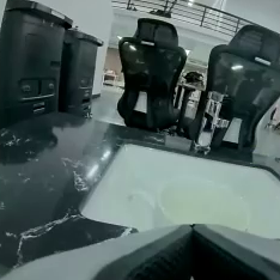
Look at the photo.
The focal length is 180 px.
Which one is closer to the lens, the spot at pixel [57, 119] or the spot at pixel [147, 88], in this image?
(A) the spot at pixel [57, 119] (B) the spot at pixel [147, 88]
A
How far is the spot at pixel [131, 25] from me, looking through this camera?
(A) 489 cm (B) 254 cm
A
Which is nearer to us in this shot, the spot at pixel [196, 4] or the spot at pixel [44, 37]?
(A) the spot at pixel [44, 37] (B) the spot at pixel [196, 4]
A
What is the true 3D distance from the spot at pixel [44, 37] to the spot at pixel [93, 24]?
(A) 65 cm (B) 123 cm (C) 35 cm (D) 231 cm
D
